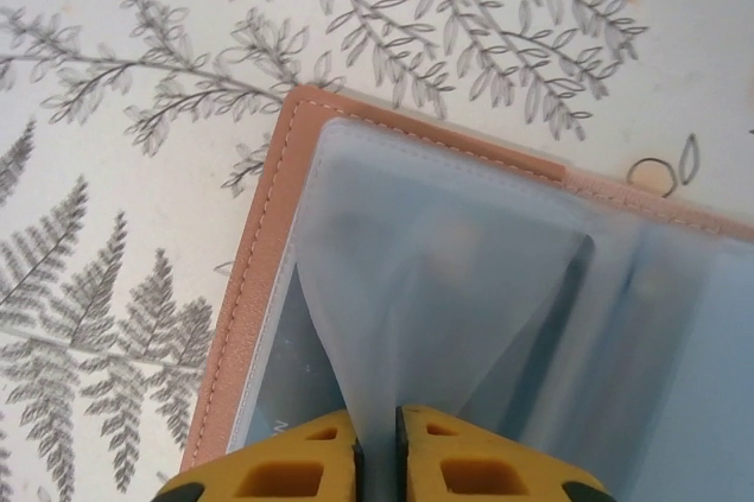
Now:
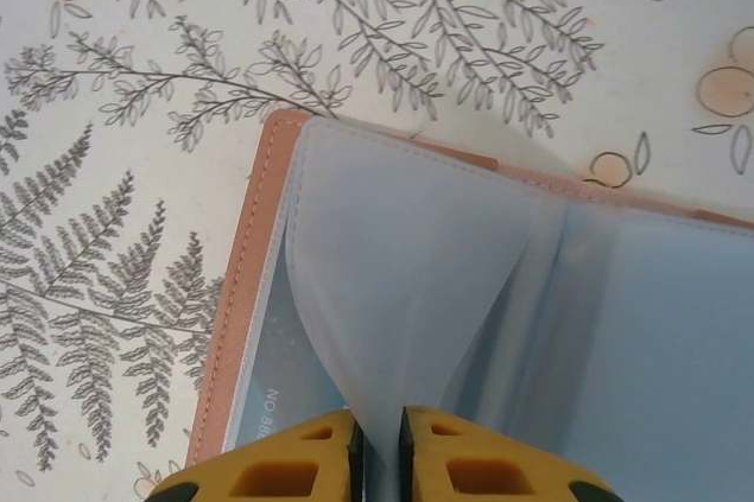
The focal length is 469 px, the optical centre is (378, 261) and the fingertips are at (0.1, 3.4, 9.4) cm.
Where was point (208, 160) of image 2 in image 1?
[174, 166]
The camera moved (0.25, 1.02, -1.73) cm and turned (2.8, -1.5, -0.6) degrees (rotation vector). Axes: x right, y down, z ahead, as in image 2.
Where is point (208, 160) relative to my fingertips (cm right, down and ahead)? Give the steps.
Same point in image 1: (174, 166)
Lens distortion: small
Without the rotation = (174, 166) rotated by (-2.8, 1.5, 0.6) degrees = (191, 189)
Parallax in y = 189 − 160 = 29 px
Pixels from centre = 189 − 261 = -72 px
Depth = (focal length × move down − pixels from centre × move ahead) ÷ parallax = (469 × 1.02 − (-72) × (-1.73)) ÷ 29 = (478.38 − 124.56) ÷ 29 = 353.82 ÷ 29 = 12.2 cm
Right of the camera = (x − centre x) × depth ÷ focal length = (208 − 378) × 12.2 ÷ 469 = -4.4 cm
Down from the camera = (y − centre y) × depth ÷ focal length = (160 − 261) × 12.2 ÷ 469 = -2.6 cm
From the fingertips = (right, down, depth) − fingertips = (-4.4, -2.6, 12.2) − (0.1, 3.4, 9.4) = (-4.5, -6.0, 2.8) cm
Between the fingers? no
